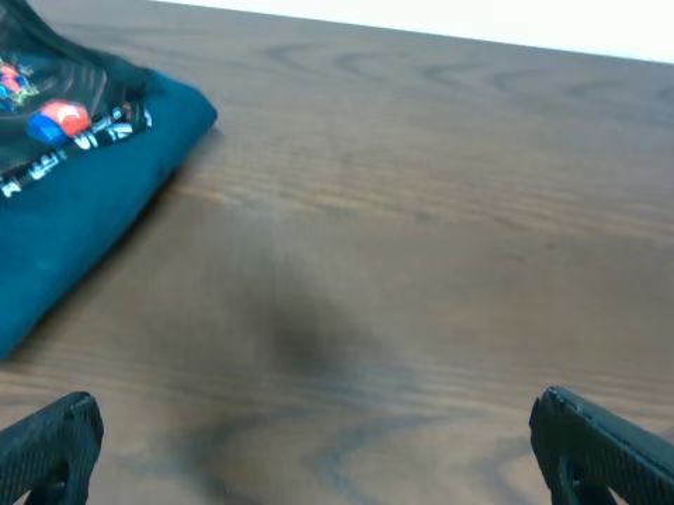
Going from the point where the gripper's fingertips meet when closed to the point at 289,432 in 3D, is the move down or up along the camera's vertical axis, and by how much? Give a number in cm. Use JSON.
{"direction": "down", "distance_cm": 8.7}

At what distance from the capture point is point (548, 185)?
1.586 ft

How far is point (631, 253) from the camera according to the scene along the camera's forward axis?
1.458ft

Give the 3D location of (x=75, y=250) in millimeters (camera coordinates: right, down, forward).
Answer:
(-175, -1, 297)

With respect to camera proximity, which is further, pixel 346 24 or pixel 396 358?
pixel 346 24

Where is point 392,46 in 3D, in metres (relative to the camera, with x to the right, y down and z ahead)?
(0.072, -0.270, 0.602)

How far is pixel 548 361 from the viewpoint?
36.4 cm

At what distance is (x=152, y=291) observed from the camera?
13.77 inches

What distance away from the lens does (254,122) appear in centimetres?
48.0

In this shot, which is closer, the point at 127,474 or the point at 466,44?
the point at 127,474

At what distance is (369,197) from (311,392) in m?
0.199

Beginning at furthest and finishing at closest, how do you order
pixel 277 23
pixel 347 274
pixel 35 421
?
pixel 277 23 → pixel 347 274 → pixel 35 421

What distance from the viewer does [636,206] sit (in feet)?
1.590

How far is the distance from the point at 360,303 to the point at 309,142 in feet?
0.633

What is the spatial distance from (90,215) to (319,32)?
42.1cm

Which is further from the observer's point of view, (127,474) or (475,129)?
(475,129)

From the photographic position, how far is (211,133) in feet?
1.513

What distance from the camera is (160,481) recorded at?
0.276 meters

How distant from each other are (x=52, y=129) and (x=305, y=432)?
10.51 inches

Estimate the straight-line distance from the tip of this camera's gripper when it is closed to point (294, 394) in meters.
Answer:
0.236

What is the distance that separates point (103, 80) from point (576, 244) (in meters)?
0.430

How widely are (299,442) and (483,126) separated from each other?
1.319 feet

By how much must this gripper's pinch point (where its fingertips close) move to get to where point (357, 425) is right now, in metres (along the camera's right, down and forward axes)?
(0.019, 0.085, 0.218)

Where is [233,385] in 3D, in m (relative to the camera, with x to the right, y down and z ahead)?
(-0.073, 0.093, 0.318)

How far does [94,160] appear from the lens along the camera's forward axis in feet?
1.042

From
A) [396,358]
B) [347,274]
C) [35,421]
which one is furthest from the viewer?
[347,274]

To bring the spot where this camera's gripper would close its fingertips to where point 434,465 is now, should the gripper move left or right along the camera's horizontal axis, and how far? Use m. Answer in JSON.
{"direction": "right", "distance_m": 0.070}
